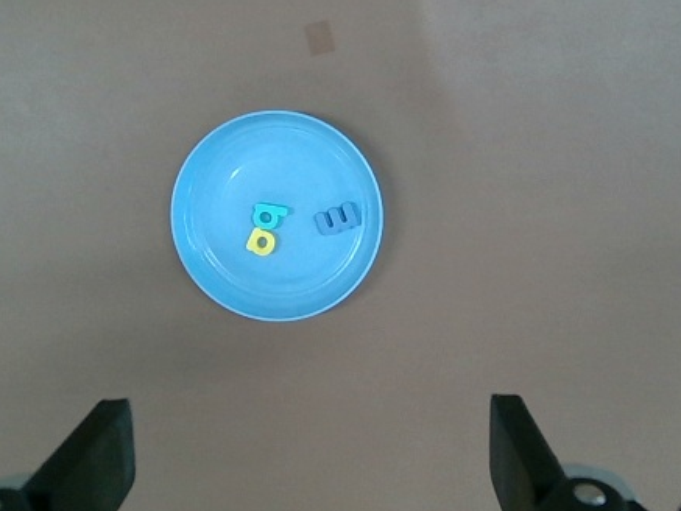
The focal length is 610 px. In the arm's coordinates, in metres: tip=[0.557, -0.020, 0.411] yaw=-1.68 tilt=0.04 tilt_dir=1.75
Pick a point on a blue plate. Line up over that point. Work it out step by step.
Blue plate: pixel (276, 203)
Where the gripper would land: (360, 202)
Gap right in the image ≈ -0.080 m
Gap up in the image ≈ -0.001 m
Image right, in the arm's axes = (cos(yaw), sin(yaw)) = (cos(-1.68), sin(-1.68)) = (-0.109, -0.994)
Image up, in the arm's axes = (-sin(yaw), cos(yaw)) = (0.994, -0.109)
Move = gap right × image right + gap up × image up = -0.080 × (-0.109, -0.994) + (-0.001) × (0.994, -0.109) = (0.008, 0.080) m
Goal = tip + move = (0.557, -0.020) + (0.008, 0.080) = (0.565, 0.060) m
Length of the move = √(0.008² + 0.080²) = 0.080 m
Lined up already (within 0.02 m)? 0.080 ≥ 0.02, so no
